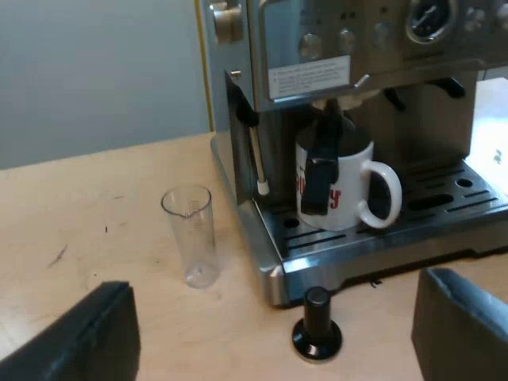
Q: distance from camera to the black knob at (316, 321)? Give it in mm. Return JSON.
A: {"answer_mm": 441}
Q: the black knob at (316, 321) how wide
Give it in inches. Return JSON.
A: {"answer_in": 1.5}
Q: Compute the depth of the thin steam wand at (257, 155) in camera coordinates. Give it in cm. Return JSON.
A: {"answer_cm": 51.9}
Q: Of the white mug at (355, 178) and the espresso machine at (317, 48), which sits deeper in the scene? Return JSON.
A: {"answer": "white mug"}
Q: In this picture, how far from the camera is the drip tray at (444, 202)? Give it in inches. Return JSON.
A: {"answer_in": 21.8}
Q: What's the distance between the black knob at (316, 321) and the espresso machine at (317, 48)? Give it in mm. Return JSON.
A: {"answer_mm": 238}
